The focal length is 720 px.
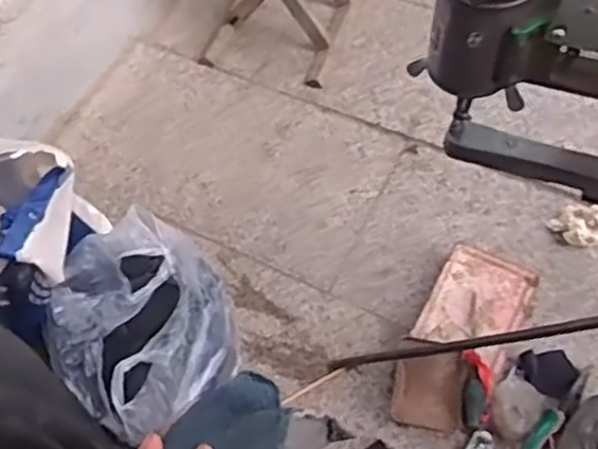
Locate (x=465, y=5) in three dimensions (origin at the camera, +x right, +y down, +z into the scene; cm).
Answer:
(10.2, -13.5, 44.6)

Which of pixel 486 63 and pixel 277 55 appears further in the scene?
pixel 277 55

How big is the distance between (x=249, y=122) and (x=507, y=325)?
521mm

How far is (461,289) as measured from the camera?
97.1cm

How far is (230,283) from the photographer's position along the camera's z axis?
3.420 ft

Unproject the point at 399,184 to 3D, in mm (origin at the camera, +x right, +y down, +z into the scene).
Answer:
(154, -61, 1112)

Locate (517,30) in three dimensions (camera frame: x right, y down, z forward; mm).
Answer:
(133, -119, 444)

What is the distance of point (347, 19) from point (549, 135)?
1.323ft

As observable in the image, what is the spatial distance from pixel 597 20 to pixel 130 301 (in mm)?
654

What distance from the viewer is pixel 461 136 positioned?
0.57 m

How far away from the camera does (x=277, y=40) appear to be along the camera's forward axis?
4.210 ft

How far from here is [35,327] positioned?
0.94 meters

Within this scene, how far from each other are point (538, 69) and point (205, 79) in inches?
32.92

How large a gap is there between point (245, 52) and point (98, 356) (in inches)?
24.48

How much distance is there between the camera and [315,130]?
117.2 centimetres

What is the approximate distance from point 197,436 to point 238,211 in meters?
0.67

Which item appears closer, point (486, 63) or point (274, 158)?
point (486, 63)

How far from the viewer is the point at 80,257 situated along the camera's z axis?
0.90 meters

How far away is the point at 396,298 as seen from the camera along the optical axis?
1025 millimetres

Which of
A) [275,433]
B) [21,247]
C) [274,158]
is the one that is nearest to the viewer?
[275,433]

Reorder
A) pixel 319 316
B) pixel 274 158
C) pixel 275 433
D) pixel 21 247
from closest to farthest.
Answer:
pixel 275 433 → pixel 21 247 → pixel 319 316 → pixel 274 158

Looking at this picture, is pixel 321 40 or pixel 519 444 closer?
pixel 519 444

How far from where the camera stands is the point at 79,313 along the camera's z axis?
901 mm
